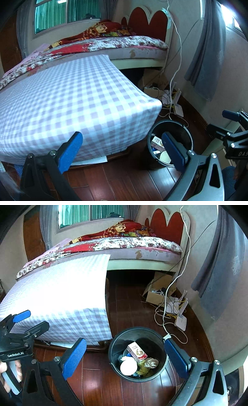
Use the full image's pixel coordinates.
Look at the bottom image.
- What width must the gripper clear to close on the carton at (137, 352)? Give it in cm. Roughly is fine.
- The width of the carton at (137, 352) is 6 centimeters.
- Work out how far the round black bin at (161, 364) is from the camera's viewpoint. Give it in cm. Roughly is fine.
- The distance between the lens and the round black bin at (161, 364) is 33 centimeters.
